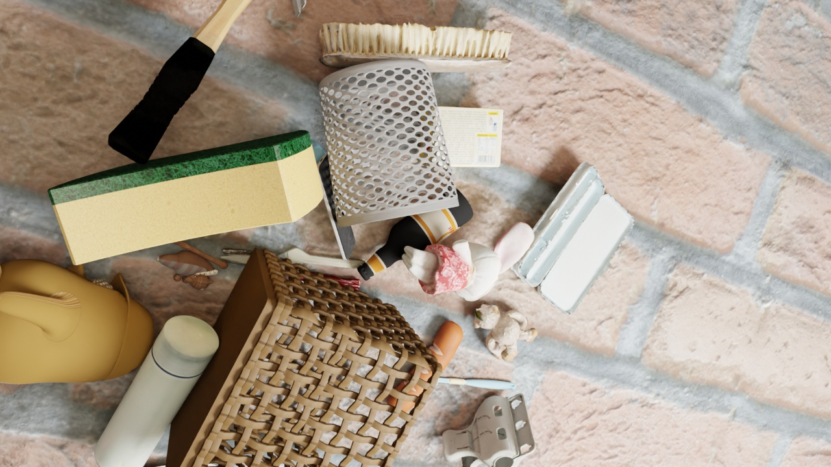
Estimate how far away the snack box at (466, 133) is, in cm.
84.6
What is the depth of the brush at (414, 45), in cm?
79.3
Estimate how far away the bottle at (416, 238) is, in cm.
85.0
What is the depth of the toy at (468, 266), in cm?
84.0
